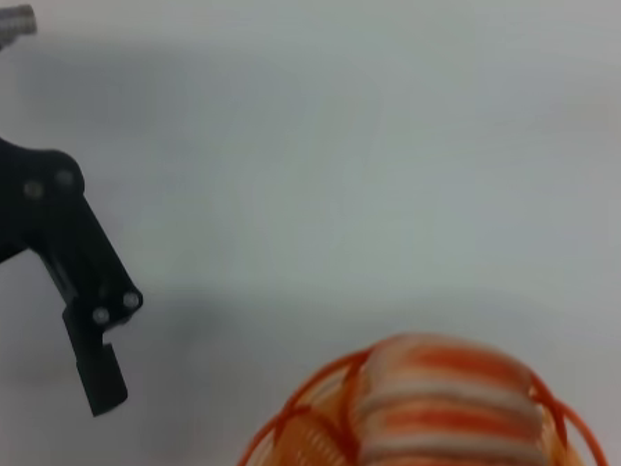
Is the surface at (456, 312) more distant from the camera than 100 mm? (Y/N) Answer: Y.
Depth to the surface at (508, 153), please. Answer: Close to 406 mm.
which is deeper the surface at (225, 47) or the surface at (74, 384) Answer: The surface at (225, 47) is further.
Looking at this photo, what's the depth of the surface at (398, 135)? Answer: Maybe 405 mm.
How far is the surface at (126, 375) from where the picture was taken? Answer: Estimated at 323 mm.
